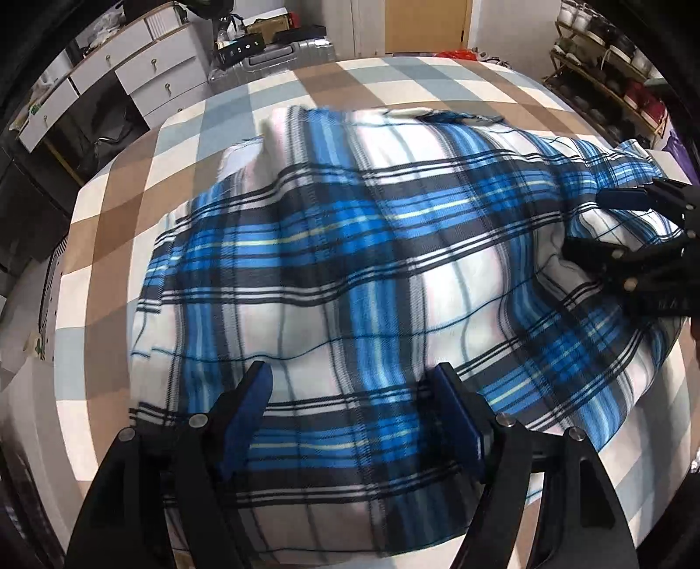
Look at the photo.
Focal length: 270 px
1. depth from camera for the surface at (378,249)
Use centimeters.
9.7 centimetres
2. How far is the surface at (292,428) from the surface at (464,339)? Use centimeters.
7.9 centimetres
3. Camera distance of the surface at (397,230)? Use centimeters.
9.9 centimetres
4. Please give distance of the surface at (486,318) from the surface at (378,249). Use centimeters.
5.8 centimetres
